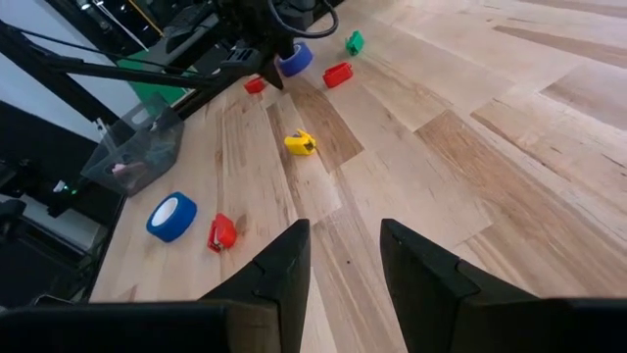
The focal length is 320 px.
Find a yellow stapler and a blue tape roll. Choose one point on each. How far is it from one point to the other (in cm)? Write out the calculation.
Yellow stapler: at (299, 142), depth ≈ 35.2 cm
Blue tape roll: at (170, 219), depth ≈ 38.6 cm
Offset in the image plane ≈ 18.3 cm
Depth offset = 38.6 - 35.2 = 3.4 cm
Straight-line distance = sqrt(offset in the image plane^2 + depth offset^2) = sqrt(18.3^2 + 3.4^2) = 18.6 cm
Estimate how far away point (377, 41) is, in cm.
44.6
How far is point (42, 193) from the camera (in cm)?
72.8
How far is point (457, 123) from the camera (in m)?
0.268
